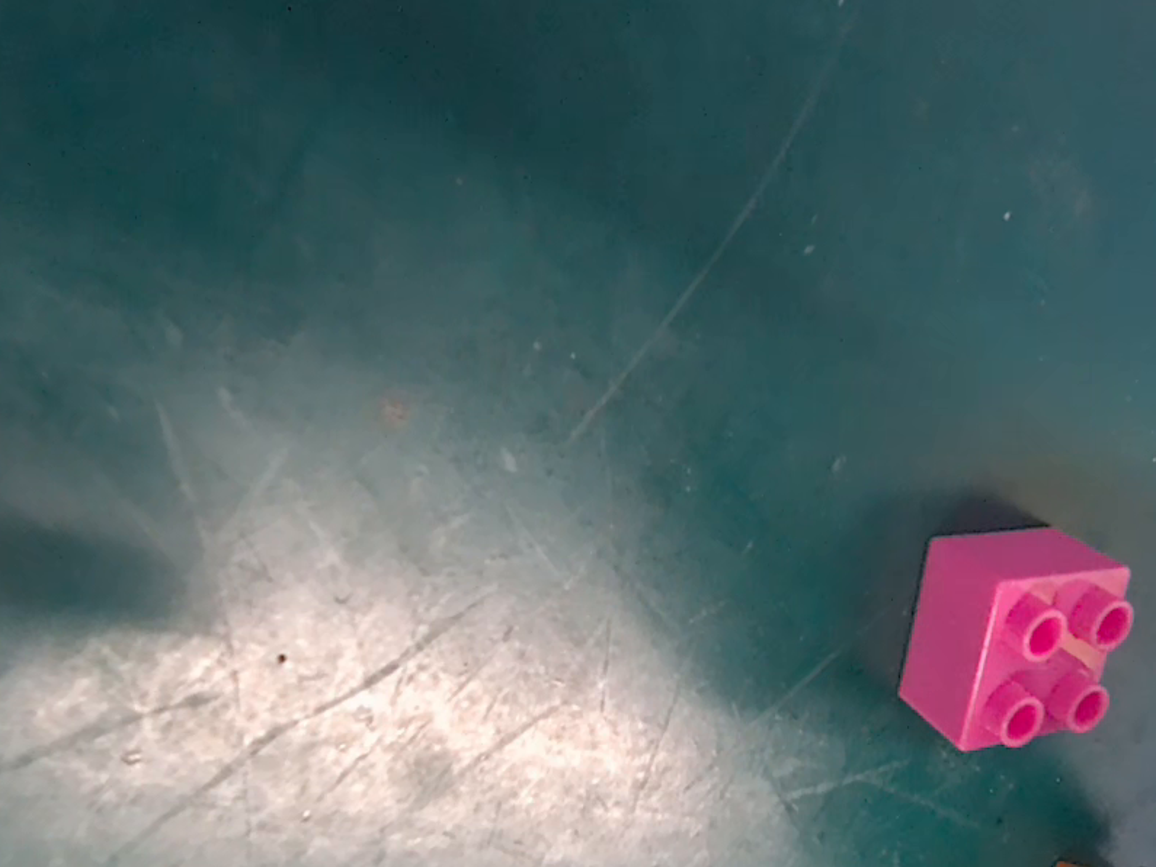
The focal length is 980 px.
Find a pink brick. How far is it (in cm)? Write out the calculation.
Location: (1008, 634)
Edge pixels: (913, 618), (1106, 663)
Span in pixels = √((1106 − 913)² + (663 − 618)²) = 198 px
True span ≈ 3.6 cm
Depth = focal length × true span ÷ span in pixels = 980 × 3.6 ÷ 198 = 17.8 cm
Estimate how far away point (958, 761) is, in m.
0.204
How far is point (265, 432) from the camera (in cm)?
12.2
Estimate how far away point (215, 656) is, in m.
0.130
